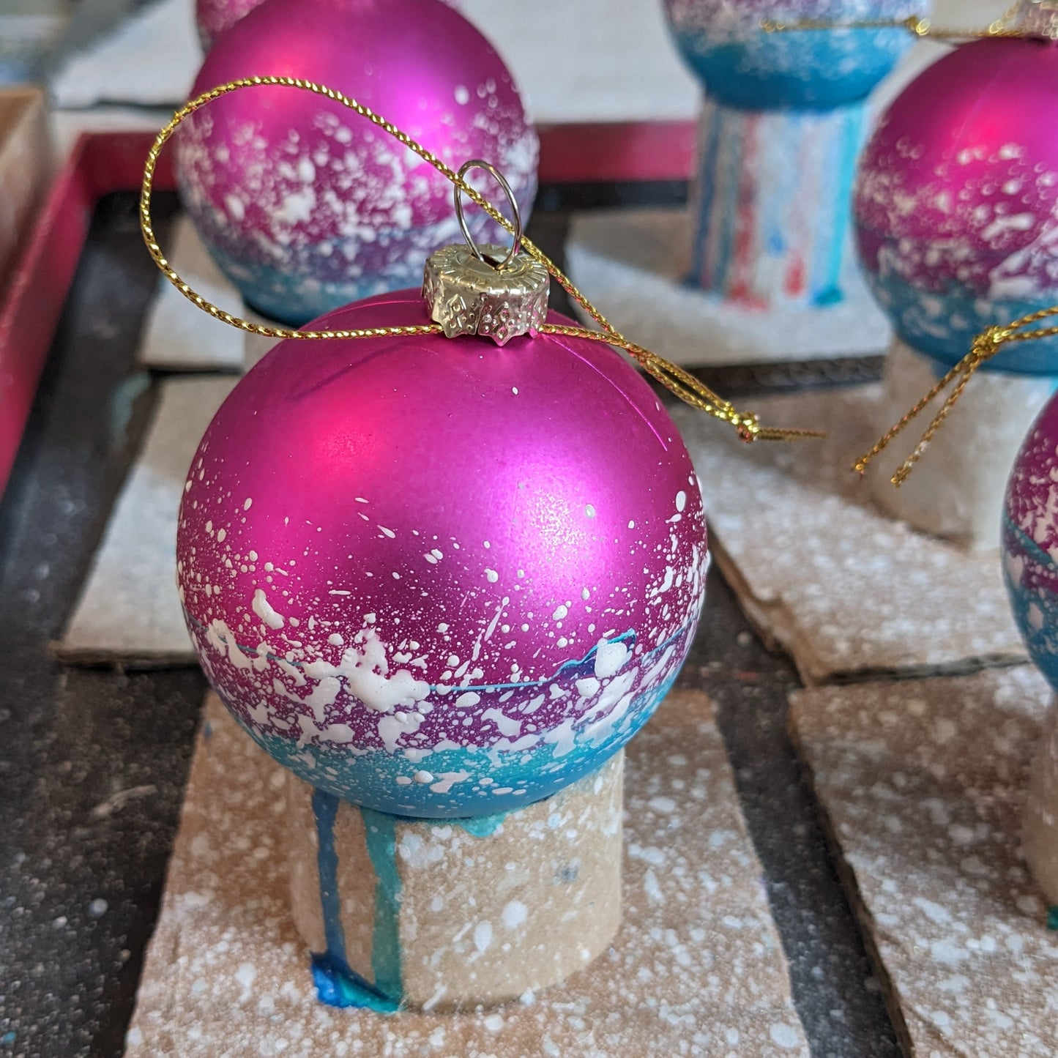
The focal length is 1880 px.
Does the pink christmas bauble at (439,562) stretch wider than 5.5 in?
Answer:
No
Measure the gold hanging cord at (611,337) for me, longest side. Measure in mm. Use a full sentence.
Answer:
At its longest, the gold hanging cord at (611,337) measures roughly 93 mm.
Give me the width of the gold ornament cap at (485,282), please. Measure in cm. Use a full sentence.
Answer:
Measured across, the gold ornament cap at (485,282) comes to 1.5 cm.
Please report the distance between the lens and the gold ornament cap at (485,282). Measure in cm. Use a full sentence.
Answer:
The gold ornament cap at (485,282) has a depth from the camera of 22.1 cm.
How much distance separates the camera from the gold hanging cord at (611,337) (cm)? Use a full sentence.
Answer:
From the lens, the gold hanging cord at (611,337) is about 24.1 cm away.
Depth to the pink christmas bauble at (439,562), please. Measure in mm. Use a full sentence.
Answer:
Along the camera's viewing axis, the pink christmas bauble at (439,562) is 216 mm out.
